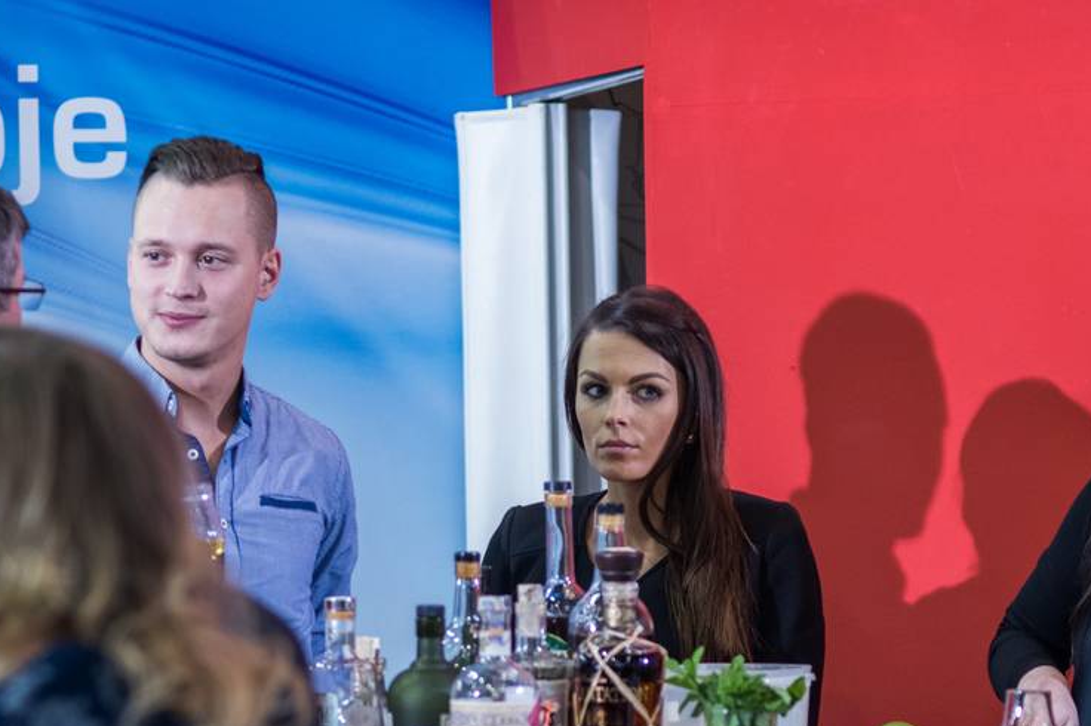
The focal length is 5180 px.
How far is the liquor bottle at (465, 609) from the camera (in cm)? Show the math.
Opposite edges: (468, 551), (458, 668)
True size ≈ 15.0 cm
Size in pixels = √((468 - 458)² + (668 - 551)²) = 117 px
Depth = focal length × true size / size in pixels = 5180 × 15.0 / 117 = 664.1 cm
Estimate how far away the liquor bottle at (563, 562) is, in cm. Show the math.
Opposite edges: (554, 480), (566, 641)
True size ≈ 22.0 cm
Size in pixels = √((566 - 554)² + (641 - 480)²) = 161 px
Depth = focal length × true size / size in pixels = 5180 × 22.0 / 161 = 707.8 cm
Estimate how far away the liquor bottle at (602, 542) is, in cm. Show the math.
Opposite edges: (603, 496), (573, 644)
True size ≈ 18.9 cm
Size in pixels = √((603 - 573)² + (644 - 496)²) = 151 px
Depth = focal length × true size / size in pixels = 5180 × 18.9 / 151 = 648.4 cm
